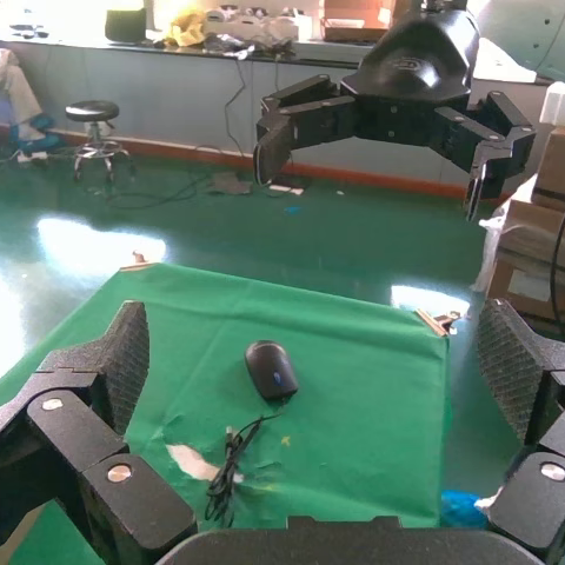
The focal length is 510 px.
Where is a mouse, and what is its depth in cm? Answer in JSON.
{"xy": [268, 364], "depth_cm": 71.5}
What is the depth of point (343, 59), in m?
2.325
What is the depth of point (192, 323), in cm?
83.3
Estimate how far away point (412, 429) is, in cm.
67.0
